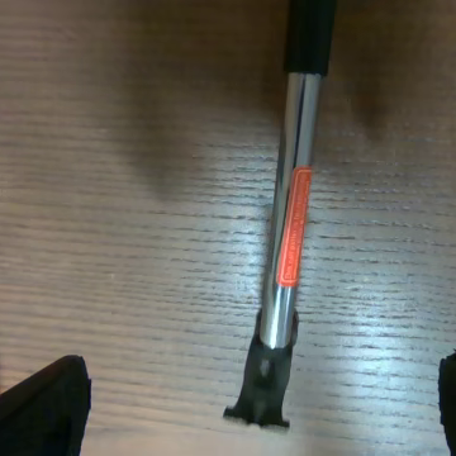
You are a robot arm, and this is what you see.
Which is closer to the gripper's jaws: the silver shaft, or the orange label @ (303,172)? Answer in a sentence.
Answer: My pick is the orange label.
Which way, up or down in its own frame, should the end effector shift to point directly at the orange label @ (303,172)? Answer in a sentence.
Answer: It's up.
